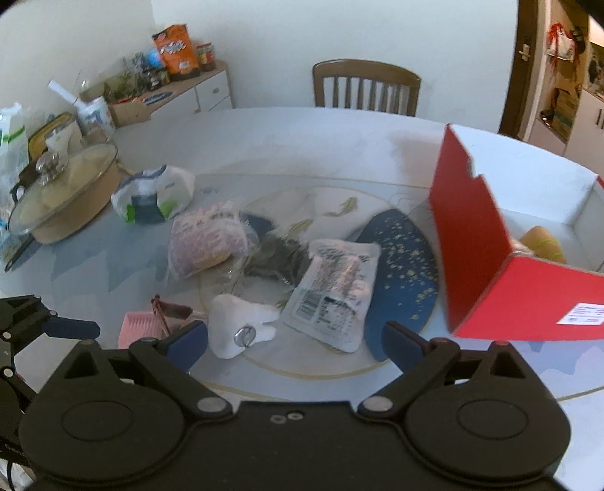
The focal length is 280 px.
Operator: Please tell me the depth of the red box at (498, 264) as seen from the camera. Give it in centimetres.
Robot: Approx. 14.9 cm.
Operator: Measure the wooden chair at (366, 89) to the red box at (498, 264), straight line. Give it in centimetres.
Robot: Approx. 118.5 cm.
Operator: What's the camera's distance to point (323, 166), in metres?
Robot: Approx. 0.408 m.
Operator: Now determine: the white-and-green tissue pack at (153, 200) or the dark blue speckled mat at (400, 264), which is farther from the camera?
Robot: The white-and-green tissue pack.
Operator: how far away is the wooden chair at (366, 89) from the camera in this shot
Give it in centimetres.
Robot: Approx. 105.1 cm.
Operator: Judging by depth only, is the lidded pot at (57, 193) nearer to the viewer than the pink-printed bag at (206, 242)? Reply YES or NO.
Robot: NO.
